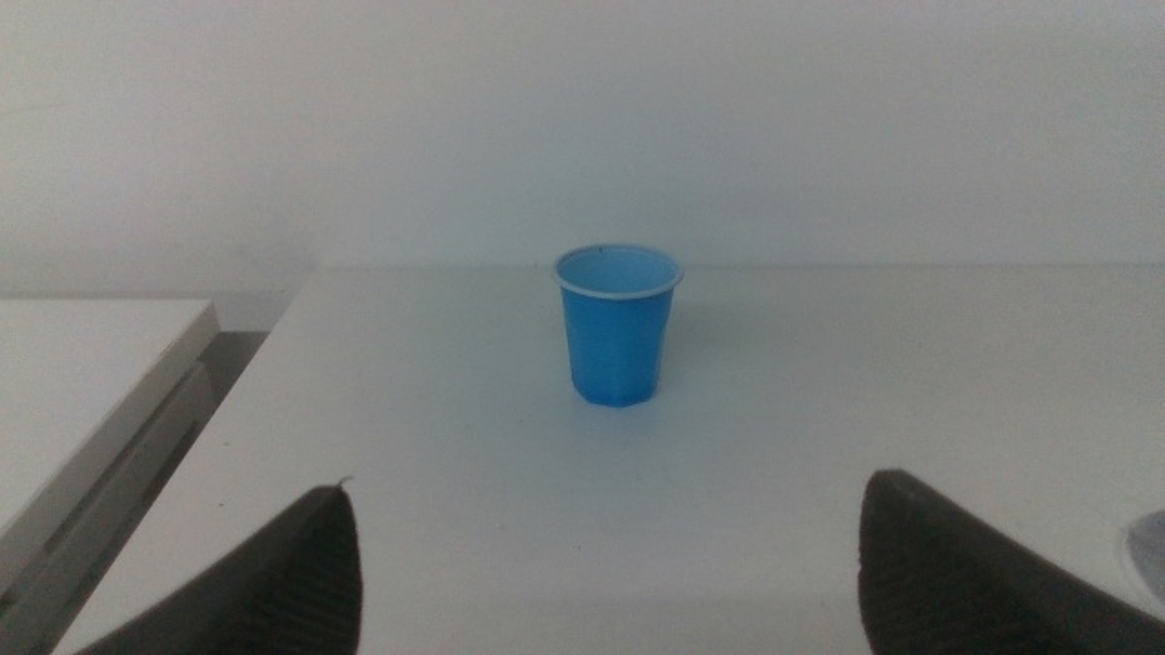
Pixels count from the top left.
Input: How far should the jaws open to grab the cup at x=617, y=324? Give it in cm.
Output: Approximately 5.4 cm.
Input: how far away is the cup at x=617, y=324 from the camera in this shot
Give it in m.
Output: Approximately 0.430 m.
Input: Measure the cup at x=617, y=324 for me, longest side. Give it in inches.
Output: Approximately 3.7 in.
